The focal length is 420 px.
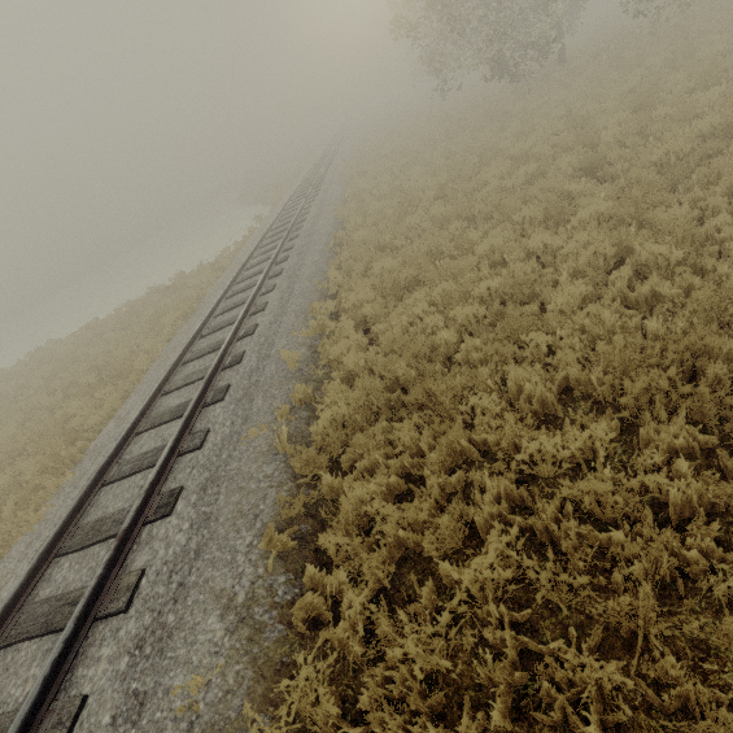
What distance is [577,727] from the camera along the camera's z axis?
2627mm

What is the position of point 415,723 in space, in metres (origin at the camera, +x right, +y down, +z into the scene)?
(0.39, 2.77, 3.15)

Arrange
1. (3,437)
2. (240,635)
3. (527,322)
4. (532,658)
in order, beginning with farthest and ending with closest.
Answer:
(3,437) > (527,322) > (240,635) > (532,658)

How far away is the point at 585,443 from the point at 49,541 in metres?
7.13

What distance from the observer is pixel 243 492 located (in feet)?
18.1

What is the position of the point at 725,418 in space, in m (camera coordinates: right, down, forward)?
(3.49, 0.50, 3.86)

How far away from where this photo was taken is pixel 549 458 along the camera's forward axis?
408 centimetres

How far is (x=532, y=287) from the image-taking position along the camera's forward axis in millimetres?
6771

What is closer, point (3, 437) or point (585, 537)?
point (585, 537)

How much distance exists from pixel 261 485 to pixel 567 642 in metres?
3.80

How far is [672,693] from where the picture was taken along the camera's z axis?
2.45 metres

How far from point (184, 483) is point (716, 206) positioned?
8958 millimetres

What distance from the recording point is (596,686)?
2.62 metres

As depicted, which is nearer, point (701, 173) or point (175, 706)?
point (175, 706)

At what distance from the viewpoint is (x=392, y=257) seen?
1060 cm

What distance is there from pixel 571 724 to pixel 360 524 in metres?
2.71

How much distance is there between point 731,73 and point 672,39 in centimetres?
722

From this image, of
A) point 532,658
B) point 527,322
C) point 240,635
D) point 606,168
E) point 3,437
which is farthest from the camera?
point 3,437

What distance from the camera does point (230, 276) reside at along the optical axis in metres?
15.7

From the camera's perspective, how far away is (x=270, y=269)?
1333 cm

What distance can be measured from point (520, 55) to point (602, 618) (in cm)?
2193
